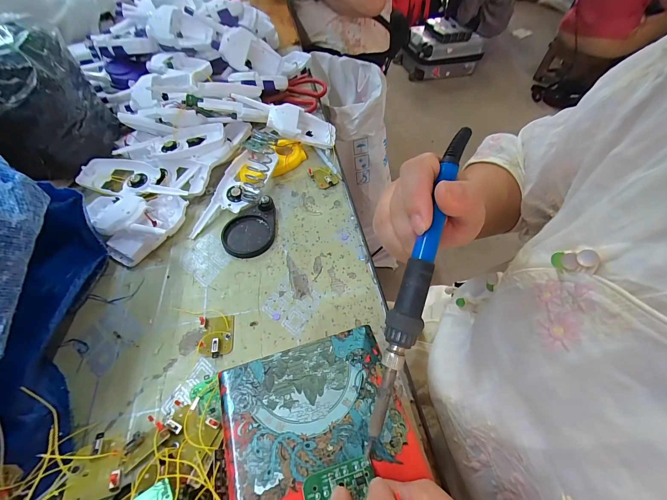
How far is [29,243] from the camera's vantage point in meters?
0.219

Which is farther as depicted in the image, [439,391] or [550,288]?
[439,391]

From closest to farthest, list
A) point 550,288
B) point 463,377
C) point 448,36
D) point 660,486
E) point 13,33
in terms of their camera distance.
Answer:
point 660,486 → point 550,288 → point 463,377 → point 13,33 → point 448,36

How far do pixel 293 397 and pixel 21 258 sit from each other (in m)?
0.223

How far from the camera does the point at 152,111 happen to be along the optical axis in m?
0.444

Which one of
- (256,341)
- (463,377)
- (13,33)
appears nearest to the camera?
(463,377)

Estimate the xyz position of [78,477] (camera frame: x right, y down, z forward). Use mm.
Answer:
(-187, 167, 213)

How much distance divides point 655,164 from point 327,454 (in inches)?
10.12

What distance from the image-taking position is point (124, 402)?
277mm

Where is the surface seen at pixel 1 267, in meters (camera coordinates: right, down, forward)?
(-0.229, 0.012, 0.201)

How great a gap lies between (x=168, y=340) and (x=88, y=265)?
142 millimetres

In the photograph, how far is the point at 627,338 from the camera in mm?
151

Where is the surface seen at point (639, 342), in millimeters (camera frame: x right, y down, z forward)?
(155, 47, 147)

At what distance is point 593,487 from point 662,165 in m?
0.185

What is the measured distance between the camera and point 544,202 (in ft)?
0.917

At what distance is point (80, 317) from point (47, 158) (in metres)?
0.236

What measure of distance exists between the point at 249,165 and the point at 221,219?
0.103 meters

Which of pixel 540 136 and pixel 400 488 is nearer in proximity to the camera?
pixel 400 488

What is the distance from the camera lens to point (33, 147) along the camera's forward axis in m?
0.380

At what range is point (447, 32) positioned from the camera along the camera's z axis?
1.896m

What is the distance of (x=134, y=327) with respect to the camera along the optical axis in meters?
0.320

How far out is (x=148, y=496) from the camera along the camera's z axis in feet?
0.643

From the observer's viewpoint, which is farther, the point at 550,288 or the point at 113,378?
the point at 113,378
